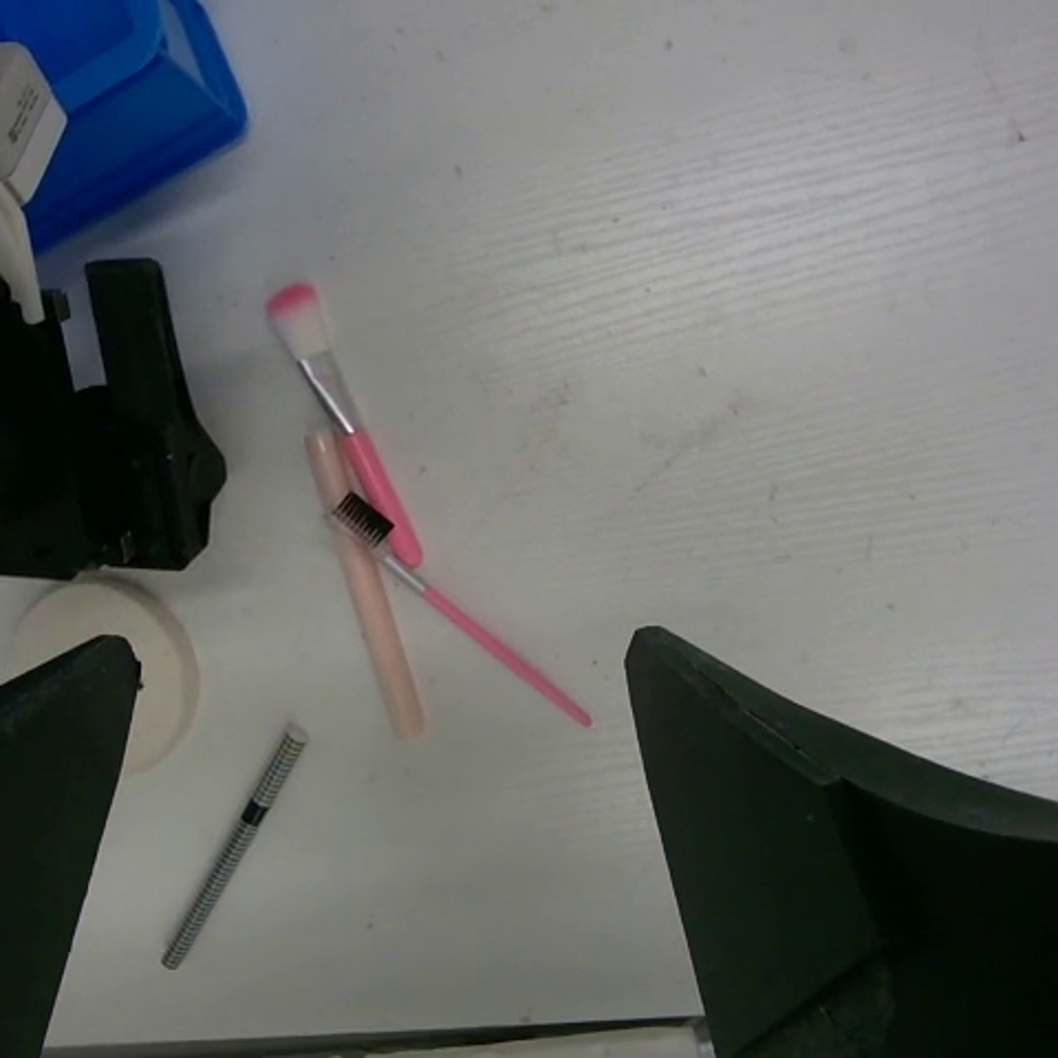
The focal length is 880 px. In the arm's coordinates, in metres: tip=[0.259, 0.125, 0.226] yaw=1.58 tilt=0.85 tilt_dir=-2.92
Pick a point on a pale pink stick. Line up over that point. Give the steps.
Pale pink stick: at (371, 607)
Spot straight below the gripper: (519, 558)
Offset right in the picture ≈ -0.059 m
Offset up in the picture ≈ -0.020 m
Picture right, in the arm's axes = (cos(yaw), sin(yaw)) = (cos(1.58), sin(1.58)) = (-0.009, 1.000)
Picture up, in the arm's axes = (-sin(yaw), cos(yaw)) = (-1.000, -0.009)
Move = offset right × picture right + offset up × picture up = -0.059 × (-0.009, 1.000) + (-0.020) × (-1.000, -0.009) = (0.021, -0.059) m
Goal = tip + move = (0.259, 0.125) + (0.021, -0.059) = (0.280, 0.066) m
Length of the move = √(0.021² + (-0.059)²) = 0.063 m
Lined up before the move (within 0.02 m)? 0.063 ≥ 0.02, so no
